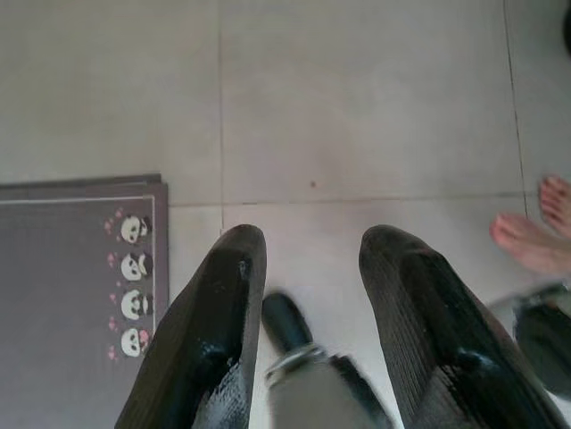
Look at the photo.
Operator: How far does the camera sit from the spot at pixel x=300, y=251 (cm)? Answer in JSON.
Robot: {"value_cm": 65.0}
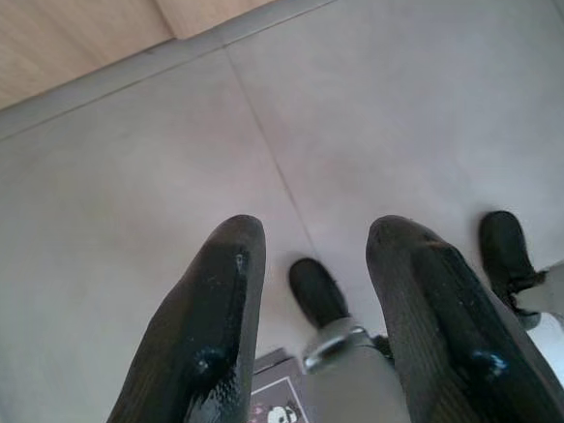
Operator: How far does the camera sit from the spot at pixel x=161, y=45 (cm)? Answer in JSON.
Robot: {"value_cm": 67.9}
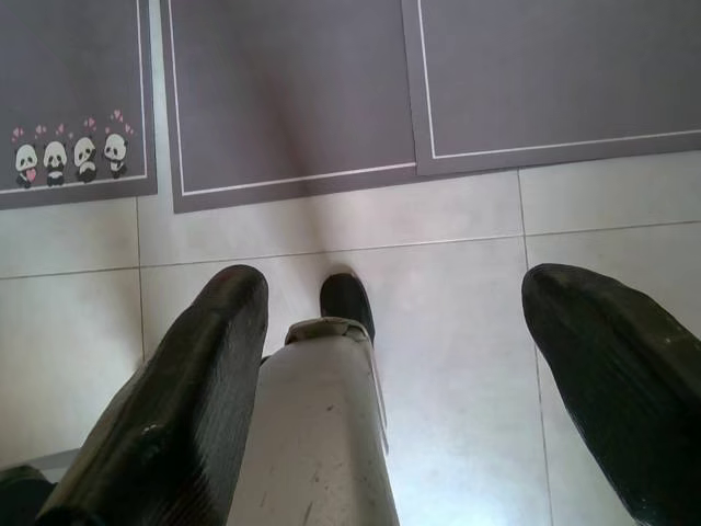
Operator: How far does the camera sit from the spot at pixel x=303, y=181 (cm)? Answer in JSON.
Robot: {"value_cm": 64.8}
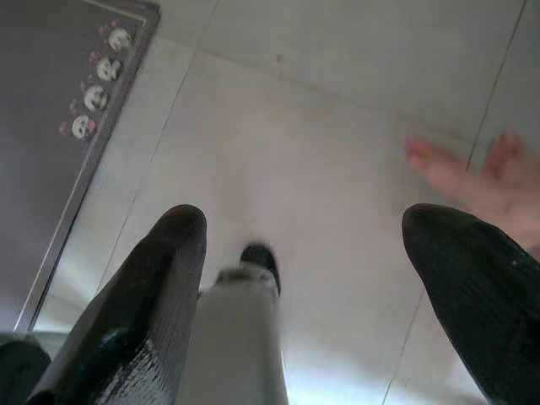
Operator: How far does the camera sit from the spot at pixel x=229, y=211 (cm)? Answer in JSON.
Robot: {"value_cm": 64.7}
